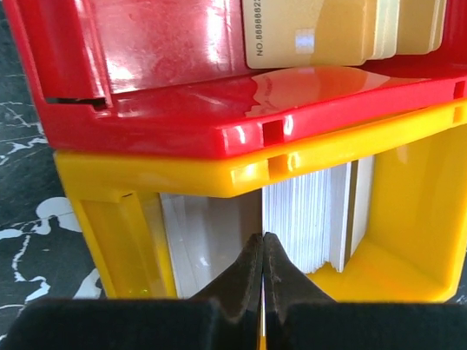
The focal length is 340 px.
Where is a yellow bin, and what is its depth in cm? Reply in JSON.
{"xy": [431, 152], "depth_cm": 18.4}
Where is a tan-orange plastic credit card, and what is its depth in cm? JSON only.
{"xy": [298, 24], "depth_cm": 15.6}
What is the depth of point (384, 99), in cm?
11.6
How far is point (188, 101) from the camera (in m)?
0.119
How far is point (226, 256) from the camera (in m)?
0.174
